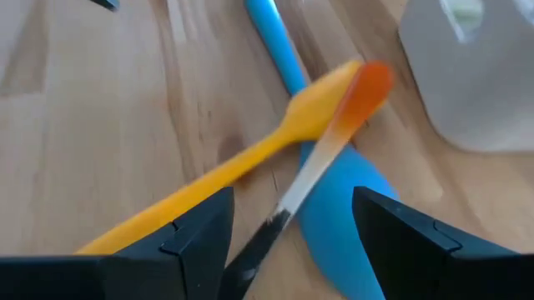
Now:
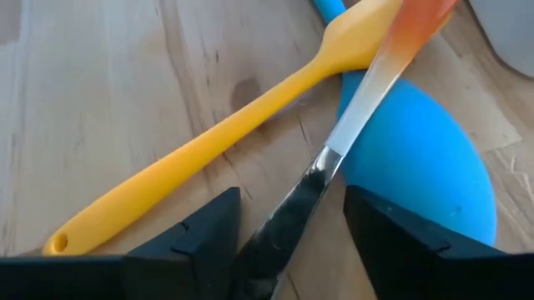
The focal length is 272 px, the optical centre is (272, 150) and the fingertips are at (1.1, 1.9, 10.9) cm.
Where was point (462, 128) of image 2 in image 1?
[395, 189]
